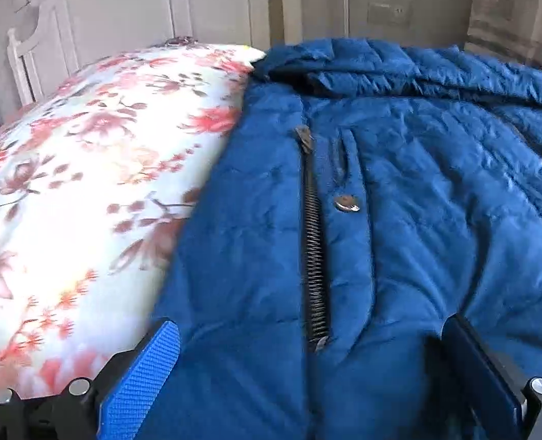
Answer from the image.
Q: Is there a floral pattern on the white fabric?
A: Yes, the white fabric has a floral pattern.
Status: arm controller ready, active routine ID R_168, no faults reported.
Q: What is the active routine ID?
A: The active routine ID is R_168.
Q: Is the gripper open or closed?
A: The gripper is open.
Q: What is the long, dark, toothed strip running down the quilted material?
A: It is a zipper.
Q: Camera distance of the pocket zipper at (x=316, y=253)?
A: Approximately 14.4 cm.
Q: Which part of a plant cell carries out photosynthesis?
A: The chloroplast
